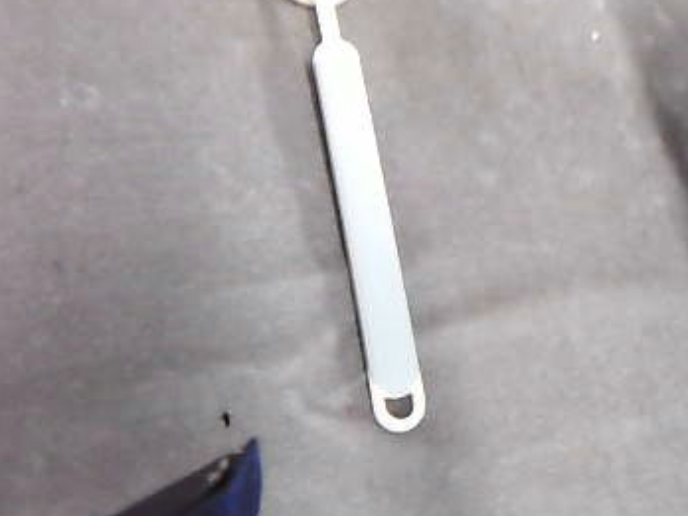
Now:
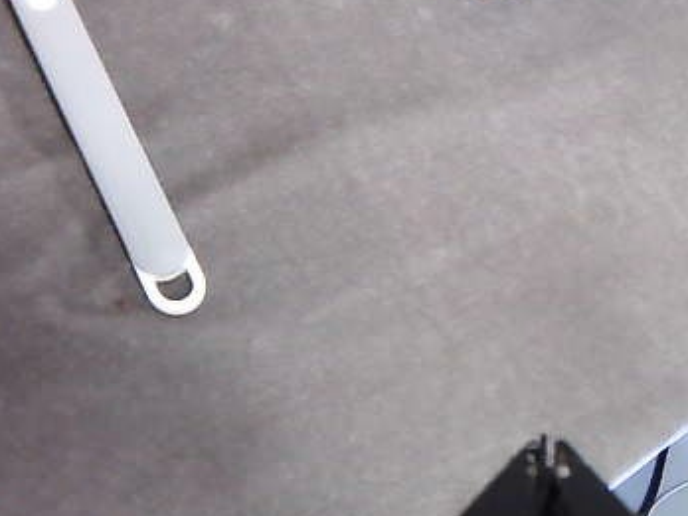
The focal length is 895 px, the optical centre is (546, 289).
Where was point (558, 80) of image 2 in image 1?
out of view
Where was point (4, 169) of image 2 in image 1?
[286, 272]
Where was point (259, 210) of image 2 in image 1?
[482, 351]
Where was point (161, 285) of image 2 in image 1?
[387, 402]
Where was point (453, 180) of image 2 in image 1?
[656, 358]
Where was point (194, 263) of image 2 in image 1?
[419, 388]
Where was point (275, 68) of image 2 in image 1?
[521, 226]
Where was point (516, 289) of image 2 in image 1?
out of view
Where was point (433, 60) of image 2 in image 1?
[659, 243]
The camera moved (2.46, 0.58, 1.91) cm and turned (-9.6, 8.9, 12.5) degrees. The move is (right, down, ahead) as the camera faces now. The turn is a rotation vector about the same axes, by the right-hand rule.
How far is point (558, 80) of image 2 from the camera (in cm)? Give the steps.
Same point in image 1: out of view, so can't triangulate
Depth ≈ 43.1 cm
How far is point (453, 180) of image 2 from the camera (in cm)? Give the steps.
Same point in image 1: (656, 358)
Lens distortion: small
Without the rotation = (656, 358) rotated by (9.6, -8.9, -12.5) degrees = (513, 198)
Disparity in x = 513 - 453 = 60 px
Pixels from centre = 513 - 546 = -33 px
Depth = (focal length · move right - pixels from centre · move ahead) / disparity = (895 · 2.46 - (-33) · 1.91) / 60 = (2201.7 - (-63.03)) / 60 = 2264.73 / 60 = 37.7 cm
